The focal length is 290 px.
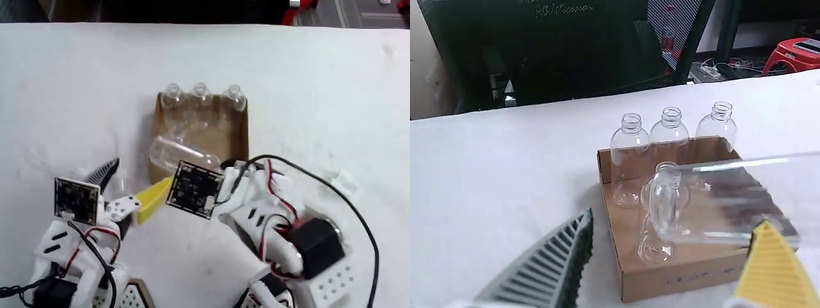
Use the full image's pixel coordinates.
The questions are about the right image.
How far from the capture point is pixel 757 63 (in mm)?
2100

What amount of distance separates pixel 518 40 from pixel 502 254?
47.8 centimetres

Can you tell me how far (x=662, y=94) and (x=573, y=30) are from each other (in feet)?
0.806

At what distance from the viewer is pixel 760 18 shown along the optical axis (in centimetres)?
224.8

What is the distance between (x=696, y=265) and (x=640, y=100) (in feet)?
1.285

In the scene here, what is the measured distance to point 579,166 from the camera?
468mm

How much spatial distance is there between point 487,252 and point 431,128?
14.11 inches

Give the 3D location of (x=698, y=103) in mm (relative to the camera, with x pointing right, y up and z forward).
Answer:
(169, 105, 582)

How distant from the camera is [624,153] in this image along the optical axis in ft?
1.200

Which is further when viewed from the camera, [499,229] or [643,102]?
[643,102]

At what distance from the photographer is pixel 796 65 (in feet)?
5.254

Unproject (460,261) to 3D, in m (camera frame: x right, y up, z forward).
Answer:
(-0.187, -0.127, 0.352)

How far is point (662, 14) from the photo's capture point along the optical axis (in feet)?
2.259

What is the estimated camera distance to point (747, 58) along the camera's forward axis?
7.157 feet

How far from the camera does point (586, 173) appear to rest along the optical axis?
454mm

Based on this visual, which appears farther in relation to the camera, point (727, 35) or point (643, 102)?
point (727, 35)

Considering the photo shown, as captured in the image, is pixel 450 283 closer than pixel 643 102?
Yes

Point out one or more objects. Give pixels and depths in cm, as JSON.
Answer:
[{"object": "power strip", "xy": [706, 70], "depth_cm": 207.2}]
